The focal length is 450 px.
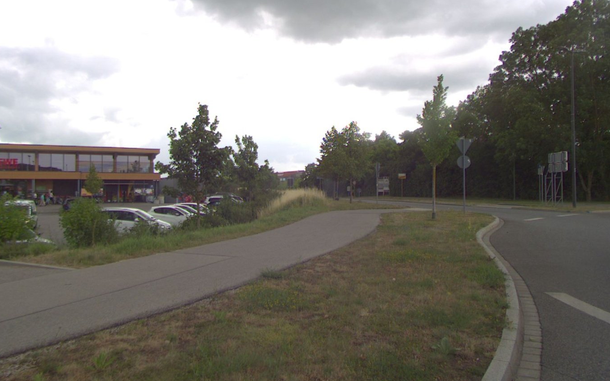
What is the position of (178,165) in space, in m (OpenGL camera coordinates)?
(-5.85, 1.10, -20.19)

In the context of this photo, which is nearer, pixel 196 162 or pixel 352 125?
pixel 196 162

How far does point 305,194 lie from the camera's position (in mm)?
28306

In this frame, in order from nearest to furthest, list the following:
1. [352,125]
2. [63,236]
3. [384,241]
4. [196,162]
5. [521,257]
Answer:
[521,257]
[384,241]
[63,236]
[196,162]
[352,125]

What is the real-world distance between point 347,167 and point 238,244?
24371mm

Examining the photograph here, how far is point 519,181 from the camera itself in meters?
45.7

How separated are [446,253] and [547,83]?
38.8 m

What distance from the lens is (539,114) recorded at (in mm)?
36829

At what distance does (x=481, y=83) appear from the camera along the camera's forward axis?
65.4 metres

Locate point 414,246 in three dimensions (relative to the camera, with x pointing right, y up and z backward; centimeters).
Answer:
(225, -111, -953)

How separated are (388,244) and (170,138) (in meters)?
13.6

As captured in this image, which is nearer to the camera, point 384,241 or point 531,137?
point 384,241

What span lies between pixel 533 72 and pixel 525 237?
110ft

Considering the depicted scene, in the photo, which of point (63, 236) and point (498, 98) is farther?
point (498, 98)

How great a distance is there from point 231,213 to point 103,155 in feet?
166

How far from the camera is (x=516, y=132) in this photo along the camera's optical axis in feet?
125

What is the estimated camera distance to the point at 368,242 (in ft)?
33.1

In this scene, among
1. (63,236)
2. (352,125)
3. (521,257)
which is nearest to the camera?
(521,257)

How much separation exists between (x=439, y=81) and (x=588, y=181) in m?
27.7

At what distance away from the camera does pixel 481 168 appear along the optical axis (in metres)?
49.0

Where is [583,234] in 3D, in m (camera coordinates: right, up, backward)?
(7.08, -1.06, -12.06)

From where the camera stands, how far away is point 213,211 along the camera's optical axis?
22.1 metres

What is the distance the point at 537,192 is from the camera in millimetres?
43564
